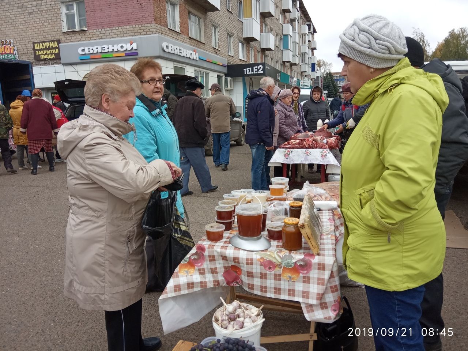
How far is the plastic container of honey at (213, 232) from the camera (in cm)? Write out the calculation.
Endpoints: (205, 228), (225, 228)
Physical size ~ 13.3 cm
Size in the image = 225 - 205 = 20 px
Focal length ~ 340 px
Distance = focal length * physical size / size in the image = 340 * 13.3 / 20 = 226.1 cm
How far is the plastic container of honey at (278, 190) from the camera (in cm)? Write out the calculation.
Endpoints: (269, 187), (285, 187)
Physical size ~ 14.2 cm
Size in the image = 285 - 269 = 16 px
Distance = focal length * physical size / size in the image = 340 * 14.2 / 16 = 301.8 cm
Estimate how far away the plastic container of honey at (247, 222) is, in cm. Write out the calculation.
Endpoints: (249, 203), (249, 238)
Physical size ~ 21.9 cm
Size in the image = 238 - 203 = 35 px
Distance = focal length * physical size / size in the image = 340 * 21.9 / 35 = 212.7 cm
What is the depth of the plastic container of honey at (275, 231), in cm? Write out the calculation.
Endpoints: (275, 222), (275, 240)
Physical size ~ 12.0 cm
Size in the image = 240 - 222 = 18 px
Distance = focal length * physical size / size in the image = 340 * 12.0 / 18 = 226.7 cm
